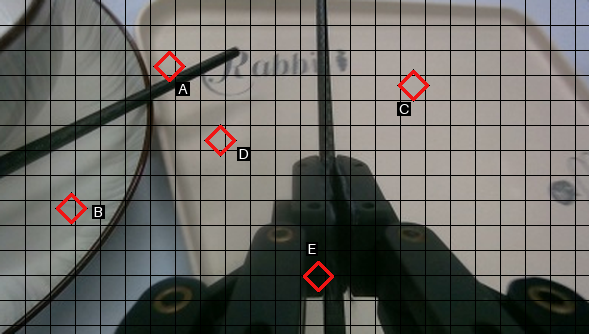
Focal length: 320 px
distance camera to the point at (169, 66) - 171mm
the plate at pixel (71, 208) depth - 120mm
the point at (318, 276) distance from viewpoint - 79mm
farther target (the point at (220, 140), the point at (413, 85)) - The point at (413, 85)
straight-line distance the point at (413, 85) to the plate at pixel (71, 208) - 217mm
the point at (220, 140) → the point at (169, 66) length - 51mm
